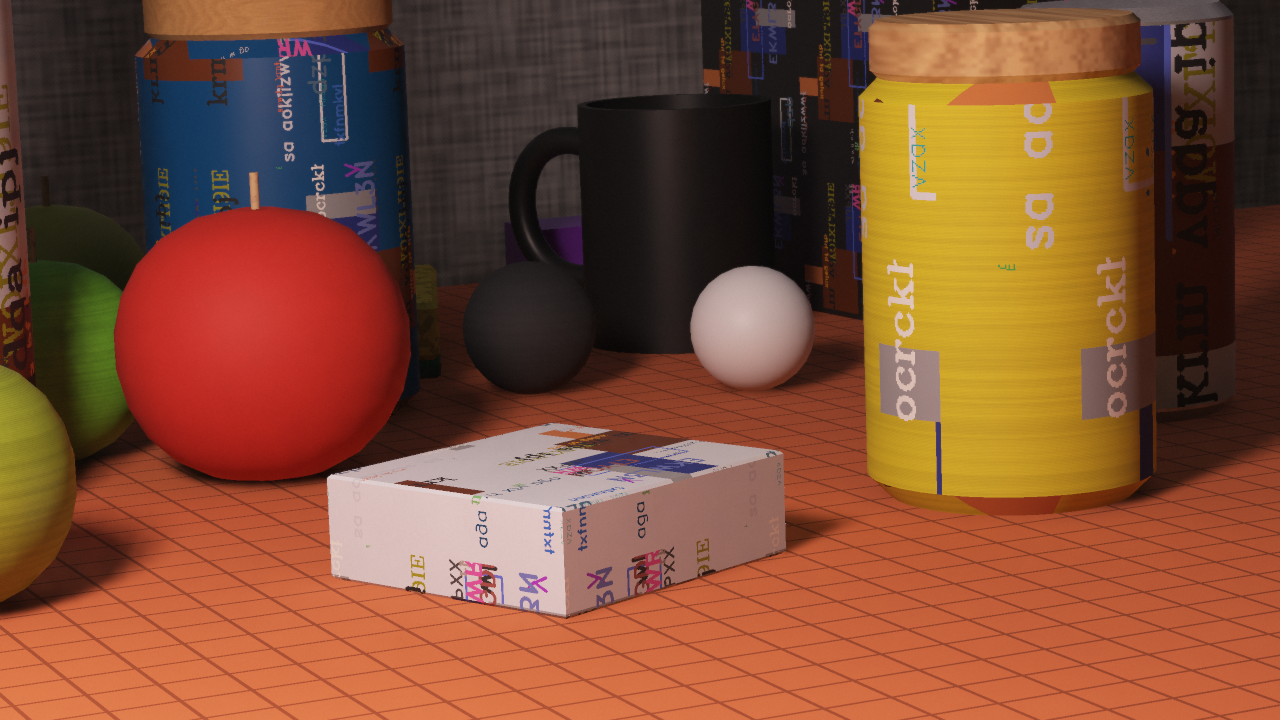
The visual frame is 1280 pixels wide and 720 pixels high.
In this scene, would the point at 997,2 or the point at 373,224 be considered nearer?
the point at 373,224

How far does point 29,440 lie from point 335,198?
9.59 inches

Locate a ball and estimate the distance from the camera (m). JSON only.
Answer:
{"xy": [752, 328], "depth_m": 1.000}

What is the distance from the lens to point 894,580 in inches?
29.71

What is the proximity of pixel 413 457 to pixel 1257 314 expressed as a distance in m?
0.450

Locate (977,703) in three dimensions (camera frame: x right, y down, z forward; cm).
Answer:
(6.8, 6.9, 64.5)

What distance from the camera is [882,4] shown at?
1.126 metres

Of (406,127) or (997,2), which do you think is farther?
(997,2)

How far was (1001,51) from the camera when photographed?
2.623 feet

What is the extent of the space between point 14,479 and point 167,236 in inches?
6.85

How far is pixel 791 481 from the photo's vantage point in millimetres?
875

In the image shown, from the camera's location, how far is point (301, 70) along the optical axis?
954mm

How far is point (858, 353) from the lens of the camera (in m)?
1.088

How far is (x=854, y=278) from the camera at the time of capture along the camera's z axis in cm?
116.1

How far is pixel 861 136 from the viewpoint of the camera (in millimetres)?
834

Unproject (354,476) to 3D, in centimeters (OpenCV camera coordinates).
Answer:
(-6.9, 2.8, 76.9)

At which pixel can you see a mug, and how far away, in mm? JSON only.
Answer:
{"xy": [656, 207], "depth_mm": 1093}

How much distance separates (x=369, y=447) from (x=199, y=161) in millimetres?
101

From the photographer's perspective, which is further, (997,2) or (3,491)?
(997,2)
